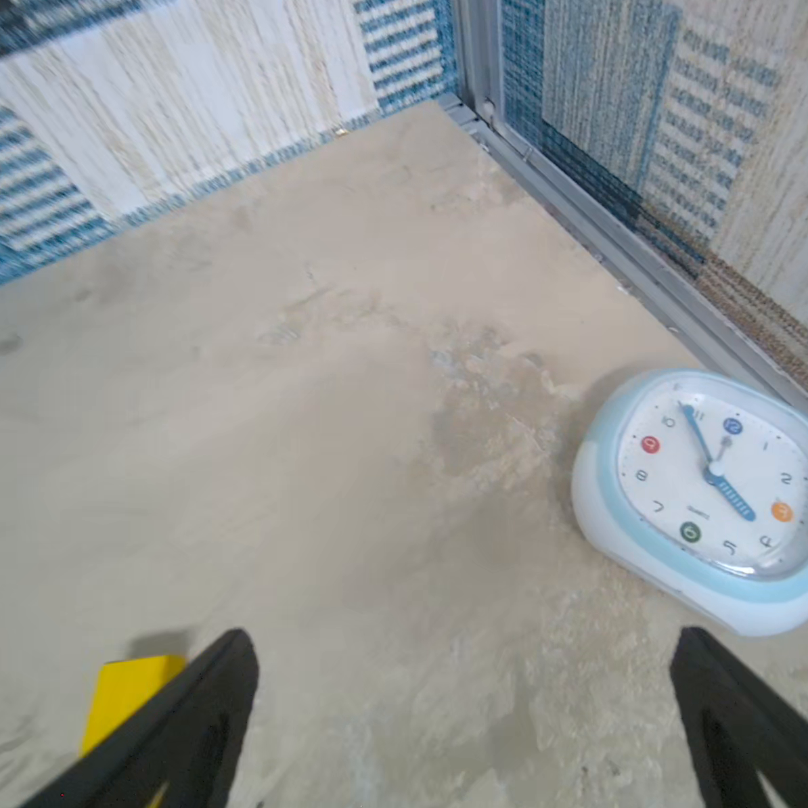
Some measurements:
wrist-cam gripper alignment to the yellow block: Left 14.8 centimetres, down 10.4 centimetres.
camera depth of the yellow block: 20.0 centimetres.
